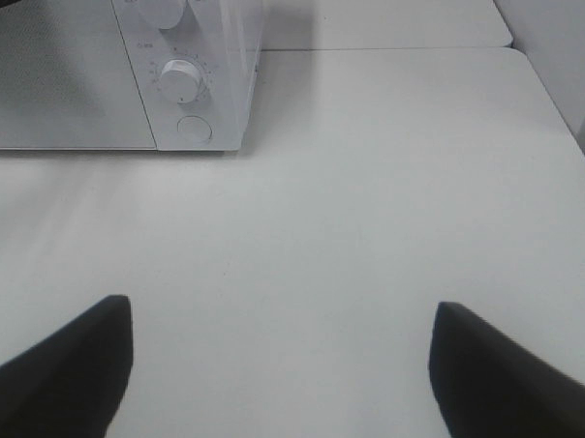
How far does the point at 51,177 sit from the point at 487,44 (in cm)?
57.4

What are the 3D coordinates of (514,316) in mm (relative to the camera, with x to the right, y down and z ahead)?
(173, 76, 386)

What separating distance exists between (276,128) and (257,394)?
12.29 inches

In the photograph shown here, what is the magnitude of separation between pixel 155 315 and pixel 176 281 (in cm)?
3.5

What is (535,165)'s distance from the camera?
49.9 centimetres

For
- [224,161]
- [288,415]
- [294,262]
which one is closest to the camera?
[288,415]

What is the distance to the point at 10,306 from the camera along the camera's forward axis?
41.1 cm

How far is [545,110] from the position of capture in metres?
0.557

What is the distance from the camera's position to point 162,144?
0.514 meters

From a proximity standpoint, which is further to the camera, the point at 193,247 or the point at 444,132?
the point at 444,132

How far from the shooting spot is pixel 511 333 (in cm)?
37.6

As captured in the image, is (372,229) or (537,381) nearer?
(537,381)

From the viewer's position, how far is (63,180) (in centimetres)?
51.5

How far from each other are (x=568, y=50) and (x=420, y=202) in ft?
0.865

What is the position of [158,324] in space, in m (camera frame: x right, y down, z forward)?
(-0.108, 0.085, 0.394)

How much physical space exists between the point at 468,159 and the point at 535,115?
11.3 centimetres

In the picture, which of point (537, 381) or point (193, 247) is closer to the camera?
point (537, 381)

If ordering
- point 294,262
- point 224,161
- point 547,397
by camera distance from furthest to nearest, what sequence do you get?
point 224,161
point 294,262
point 547,397

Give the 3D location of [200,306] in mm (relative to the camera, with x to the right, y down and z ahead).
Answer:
(-77, 72, 403)

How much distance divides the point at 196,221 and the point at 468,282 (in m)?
0.252

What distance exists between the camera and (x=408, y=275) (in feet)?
1.365

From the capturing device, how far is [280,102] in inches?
23.39

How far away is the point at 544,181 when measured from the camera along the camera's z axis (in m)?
0.483
